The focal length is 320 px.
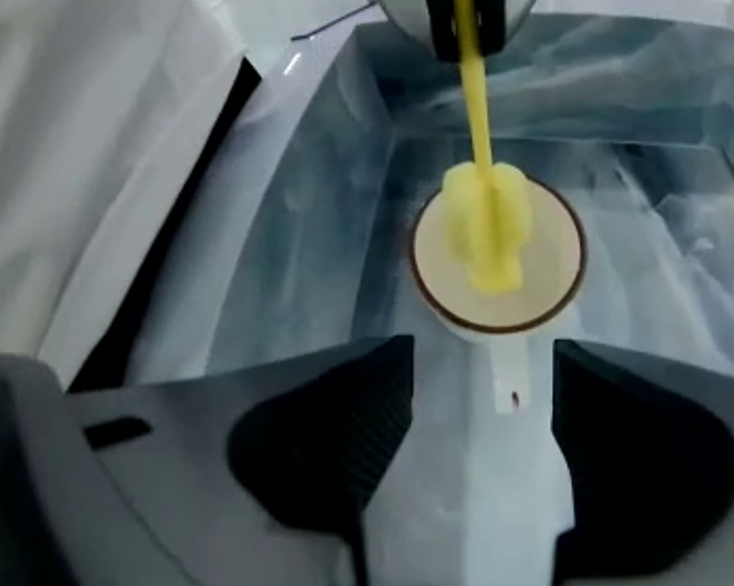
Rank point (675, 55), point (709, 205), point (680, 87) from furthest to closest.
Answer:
point (709, 205), point (680, 87), point (675, 55)

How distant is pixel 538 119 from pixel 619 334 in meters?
0.189

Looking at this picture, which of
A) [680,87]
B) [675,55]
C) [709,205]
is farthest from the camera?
[709,205]

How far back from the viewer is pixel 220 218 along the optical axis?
0.152 meters

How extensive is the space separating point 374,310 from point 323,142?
122 millimetres

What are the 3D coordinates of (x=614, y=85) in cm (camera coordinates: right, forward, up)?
(18.2, 15.4, 15.2)

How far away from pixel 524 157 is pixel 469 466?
9.60 inches

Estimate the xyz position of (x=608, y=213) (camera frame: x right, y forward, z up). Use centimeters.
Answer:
(18.8, 19.7, 5.4)

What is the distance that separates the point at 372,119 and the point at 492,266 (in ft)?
0.586

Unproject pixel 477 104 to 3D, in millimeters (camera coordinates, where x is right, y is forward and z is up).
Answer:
(31, 81, 57)

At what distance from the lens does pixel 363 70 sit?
202 mm

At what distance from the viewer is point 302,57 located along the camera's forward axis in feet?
0.596

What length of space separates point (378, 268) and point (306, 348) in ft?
0.289

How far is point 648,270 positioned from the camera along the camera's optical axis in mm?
176

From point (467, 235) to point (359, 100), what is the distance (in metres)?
0.161

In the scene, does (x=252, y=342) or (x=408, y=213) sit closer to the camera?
(x=252, y=342)

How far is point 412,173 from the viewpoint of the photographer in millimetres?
266

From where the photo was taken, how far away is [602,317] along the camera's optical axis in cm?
18.4

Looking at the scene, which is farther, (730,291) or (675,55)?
(730,291)

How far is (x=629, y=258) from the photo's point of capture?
0.604ft

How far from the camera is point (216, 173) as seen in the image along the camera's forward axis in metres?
0.165

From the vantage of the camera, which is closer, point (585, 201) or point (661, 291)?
point (661, 291)

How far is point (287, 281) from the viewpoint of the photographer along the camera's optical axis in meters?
0.171
